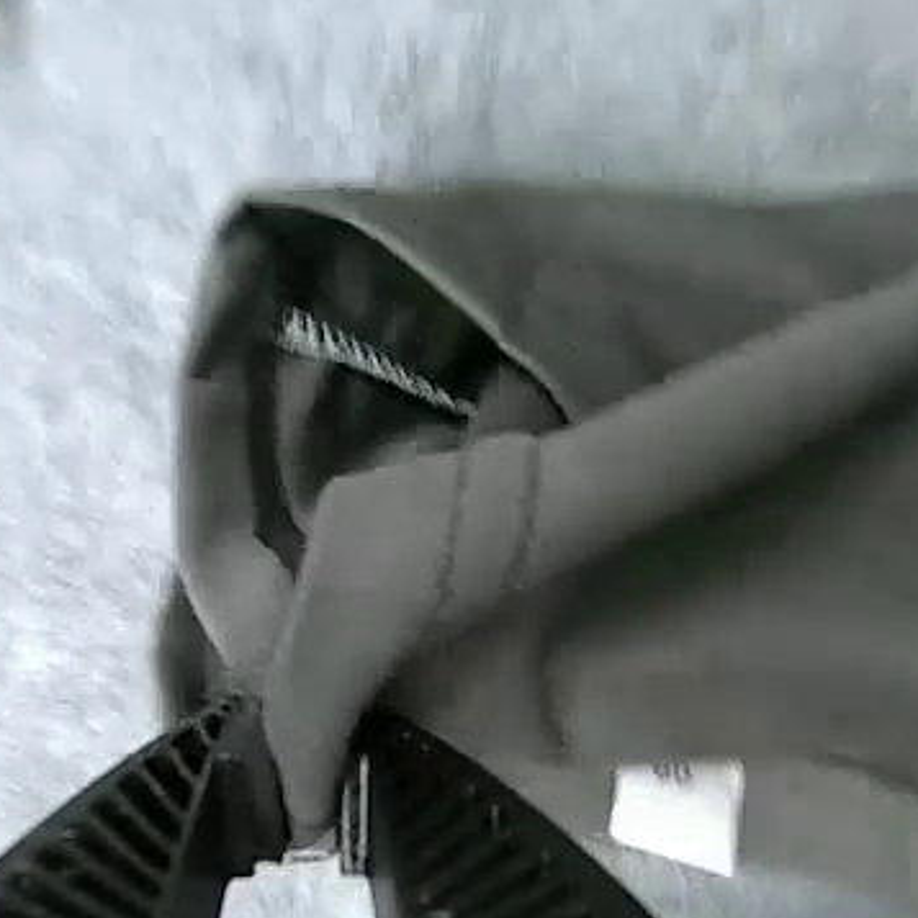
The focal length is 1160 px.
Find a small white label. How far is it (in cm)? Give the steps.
Location: (675, 813)
Opposite edges: (610, 807), (740, 820)
Size in pixels = sqrt((740 - 610)^2 + (820 - 807)^2) = 131 px
Real size: about 2.3 cm
Depth = focal length * real size / size in pixels = 1160 * 2.3 / 131 = 20.4 cm
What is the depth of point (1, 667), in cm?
26.1
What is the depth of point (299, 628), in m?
0.128
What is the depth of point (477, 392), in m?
0.207
